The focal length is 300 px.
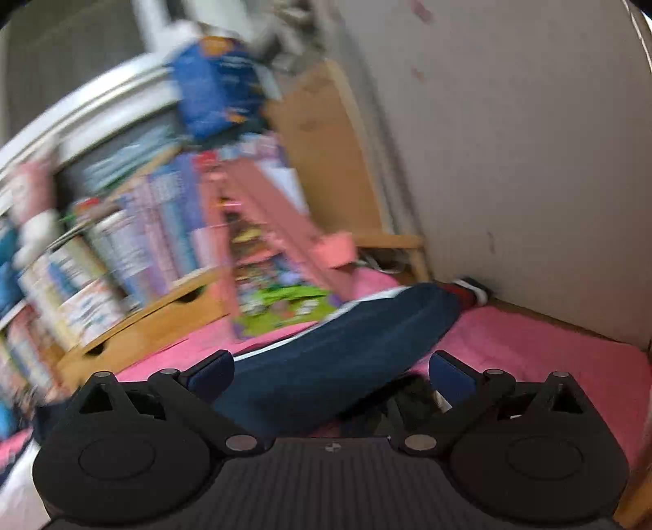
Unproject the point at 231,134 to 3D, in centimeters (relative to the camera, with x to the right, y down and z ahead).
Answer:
(-18.8, -27.1, 49.7)

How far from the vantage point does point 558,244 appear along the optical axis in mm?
229

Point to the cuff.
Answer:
(469, 292)

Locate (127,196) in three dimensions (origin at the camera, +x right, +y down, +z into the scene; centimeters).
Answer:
(-39.8, -16.3, 47.6)

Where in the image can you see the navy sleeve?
(338,351)

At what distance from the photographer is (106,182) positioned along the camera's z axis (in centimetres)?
47.4

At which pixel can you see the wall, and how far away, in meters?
[530, 143], 0.209 meters

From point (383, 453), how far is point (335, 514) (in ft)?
0.059

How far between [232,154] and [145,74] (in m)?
0.375

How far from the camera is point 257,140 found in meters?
0.494

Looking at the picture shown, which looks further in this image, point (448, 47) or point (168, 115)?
point (168, 115)

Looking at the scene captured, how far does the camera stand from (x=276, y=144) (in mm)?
502

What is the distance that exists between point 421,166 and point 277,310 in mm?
260

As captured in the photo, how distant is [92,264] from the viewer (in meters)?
0.485

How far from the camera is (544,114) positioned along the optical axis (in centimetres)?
18.0

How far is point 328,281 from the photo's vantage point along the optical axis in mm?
385

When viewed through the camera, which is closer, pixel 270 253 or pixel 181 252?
pixel 270 253

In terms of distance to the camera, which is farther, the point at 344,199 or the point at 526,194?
the point at 344,199

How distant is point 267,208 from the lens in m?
0.366

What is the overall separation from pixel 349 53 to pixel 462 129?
17.6 cm
